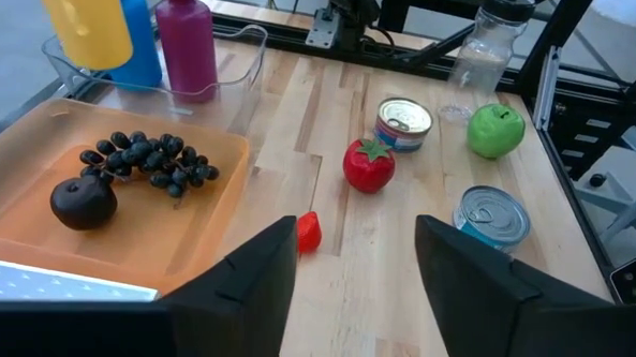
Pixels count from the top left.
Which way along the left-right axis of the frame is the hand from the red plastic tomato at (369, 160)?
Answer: left
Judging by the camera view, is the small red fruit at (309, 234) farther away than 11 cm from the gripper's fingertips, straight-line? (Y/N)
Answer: Y
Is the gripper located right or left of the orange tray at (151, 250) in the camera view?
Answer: right
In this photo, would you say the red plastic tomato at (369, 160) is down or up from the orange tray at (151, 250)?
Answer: up
